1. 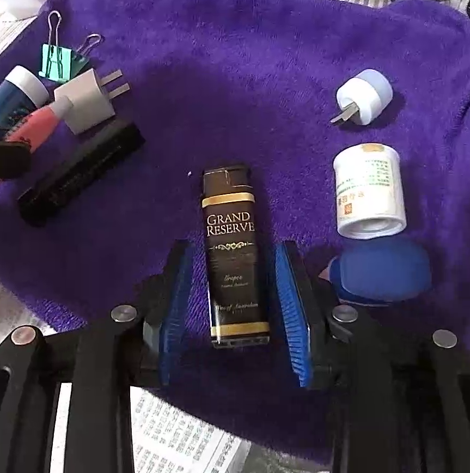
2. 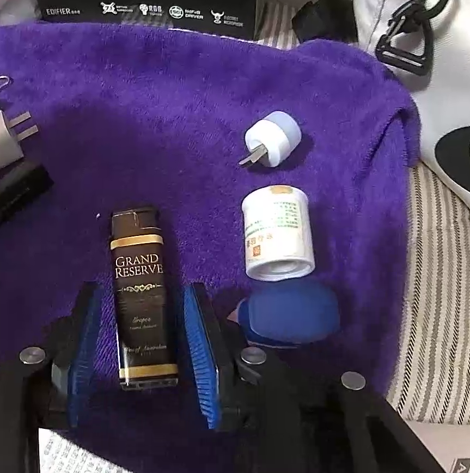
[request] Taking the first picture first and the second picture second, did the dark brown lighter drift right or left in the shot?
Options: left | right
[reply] left
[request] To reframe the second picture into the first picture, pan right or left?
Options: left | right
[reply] left
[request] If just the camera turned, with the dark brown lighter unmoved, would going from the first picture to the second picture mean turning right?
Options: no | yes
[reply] yes
